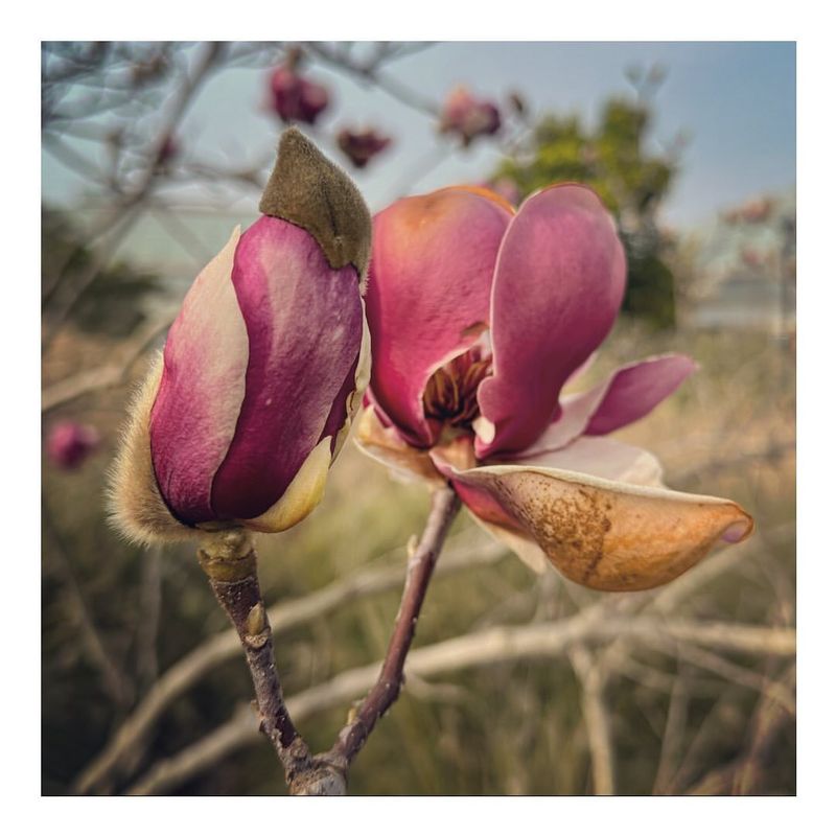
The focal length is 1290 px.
max dimension of the magnolia flower near 257,367 (millimetres): 75
the branch fork near 260,659 size along longest axis (millimetres): 66
Euclidean distance the magnolia flower near 257,367 to the branch fork near 260,659 (millimetres): 57
